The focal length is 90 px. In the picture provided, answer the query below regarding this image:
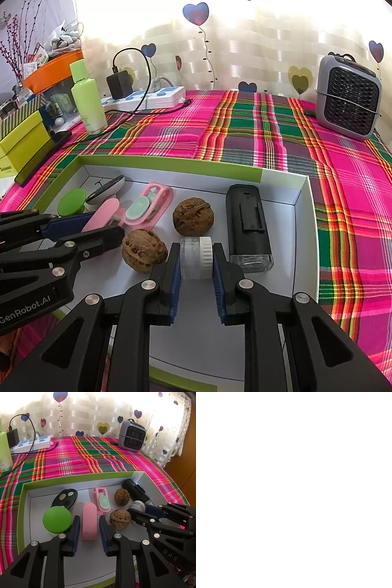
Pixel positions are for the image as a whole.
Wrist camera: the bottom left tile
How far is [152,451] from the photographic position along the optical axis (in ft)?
2.324

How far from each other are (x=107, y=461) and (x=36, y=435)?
0.344 m

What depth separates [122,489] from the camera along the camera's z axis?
0.154 m

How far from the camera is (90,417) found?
356mm

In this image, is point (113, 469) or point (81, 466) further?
point (113, 469)

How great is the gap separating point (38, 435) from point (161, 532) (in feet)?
1.666

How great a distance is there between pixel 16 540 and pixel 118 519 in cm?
14.7

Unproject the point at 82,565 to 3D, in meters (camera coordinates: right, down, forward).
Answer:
(-0.016, 0.093, 0.085)

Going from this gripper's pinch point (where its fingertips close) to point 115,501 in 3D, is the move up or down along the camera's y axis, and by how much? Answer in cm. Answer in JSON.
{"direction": "up", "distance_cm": 2.2}

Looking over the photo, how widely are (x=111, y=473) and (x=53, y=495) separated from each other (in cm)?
10.6

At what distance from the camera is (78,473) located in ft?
0.631

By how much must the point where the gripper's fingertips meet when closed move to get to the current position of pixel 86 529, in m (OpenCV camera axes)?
(0.000, 0.003, -0.030)

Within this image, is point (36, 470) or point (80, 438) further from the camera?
point (80, 438)

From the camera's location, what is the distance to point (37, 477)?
16.0 centimetres

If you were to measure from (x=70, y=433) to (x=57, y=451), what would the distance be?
19.6cm

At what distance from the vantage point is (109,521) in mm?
133

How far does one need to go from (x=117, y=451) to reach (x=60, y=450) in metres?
0.208

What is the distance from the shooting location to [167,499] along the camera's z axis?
0.206m

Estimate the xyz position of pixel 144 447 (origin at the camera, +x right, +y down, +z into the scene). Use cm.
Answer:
(32.3, -29.1, 53.3)

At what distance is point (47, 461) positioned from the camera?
0.200m

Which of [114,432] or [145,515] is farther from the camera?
[114,432]

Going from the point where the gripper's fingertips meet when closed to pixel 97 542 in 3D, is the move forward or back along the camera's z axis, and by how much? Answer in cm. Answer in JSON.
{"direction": "back", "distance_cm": 1.8}

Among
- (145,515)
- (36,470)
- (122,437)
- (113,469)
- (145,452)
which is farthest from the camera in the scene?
(145,452)

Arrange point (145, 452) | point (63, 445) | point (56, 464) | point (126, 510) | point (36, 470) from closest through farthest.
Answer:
point (126, 510)
point (36, 470)
point (56, 464)
point (63, 445)
point (145, 452)

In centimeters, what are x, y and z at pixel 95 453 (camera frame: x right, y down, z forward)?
(-0.5, -11.1, 26.9)

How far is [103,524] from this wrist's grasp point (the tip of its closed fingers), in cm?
3.8

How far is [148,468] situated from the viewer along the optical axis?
296mm
